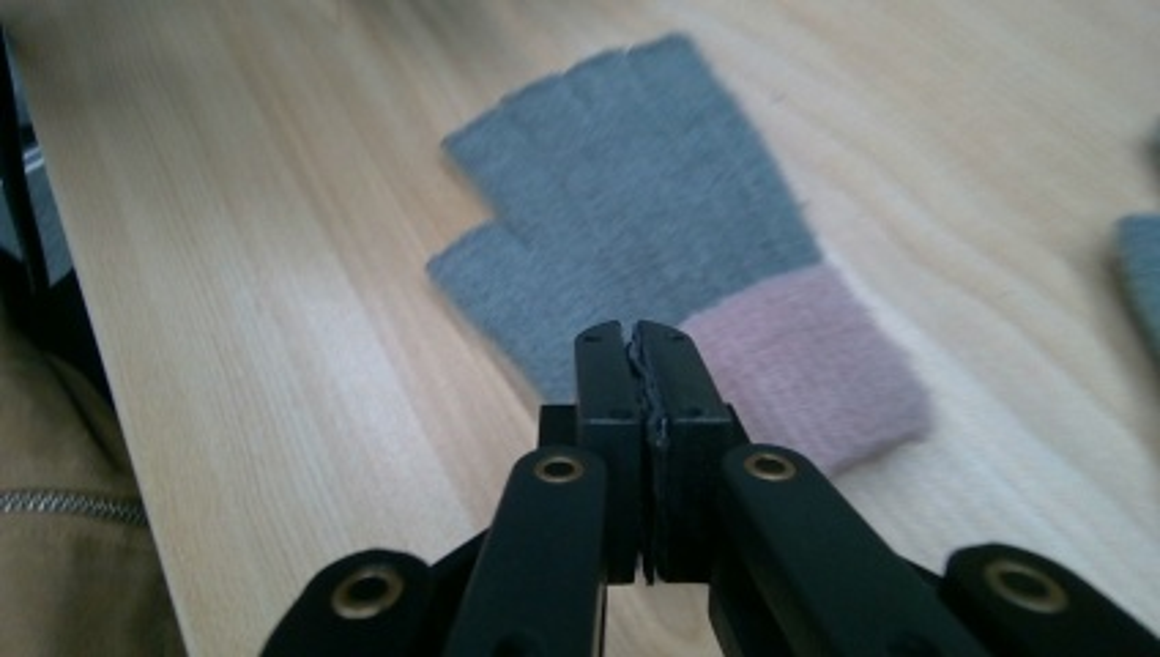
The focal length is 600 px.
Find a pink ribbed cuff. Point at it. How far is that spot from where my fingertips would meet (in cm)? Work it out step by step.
Where the fingertips would meet: at (625, 374), depth ≈ 11.2 cm
Pink ribbed cuff: at (816, 379), depth ≈ 14.9 cm
Ahead = object depth − fingertip depth = 14.9 − 11.2 = 3.7 cm
Right of the fingertips ≈ 5.1 cm
Down from the fingertips ≈ 0.4 cm
Distance = √(ahead² + right² + down²) = √(3.7² + 5.1² + 0.4²) = 6.3 cm
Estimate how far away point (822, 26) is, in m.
0.204
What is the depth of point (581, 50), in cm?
21.3
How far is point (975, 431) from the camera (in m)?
0.154
